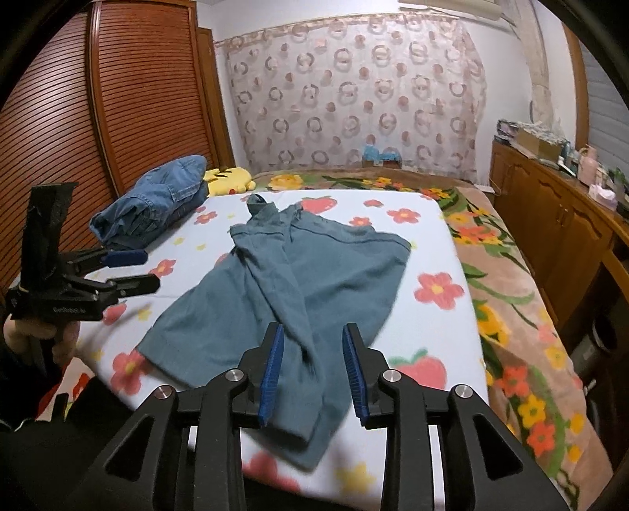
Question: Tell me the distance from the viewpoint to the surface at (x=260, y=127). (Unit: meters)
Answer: 1.96

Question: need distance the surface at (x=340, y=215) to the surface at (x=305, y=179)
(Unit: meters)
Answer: 1.06

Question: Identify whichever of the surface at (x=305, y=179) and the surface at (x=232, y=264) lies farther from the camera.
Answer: surface at (x=305, y=179)

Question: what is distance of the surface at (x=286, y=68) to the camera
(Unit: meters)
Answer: 1.54

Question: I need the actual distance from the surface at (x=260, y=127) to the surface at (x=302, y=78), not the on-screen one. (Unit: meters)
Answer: 0.61

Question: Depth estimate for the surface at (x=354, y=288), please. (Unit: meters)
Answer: 0.25

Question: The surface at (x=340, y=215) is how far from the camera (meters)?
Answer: 0.39

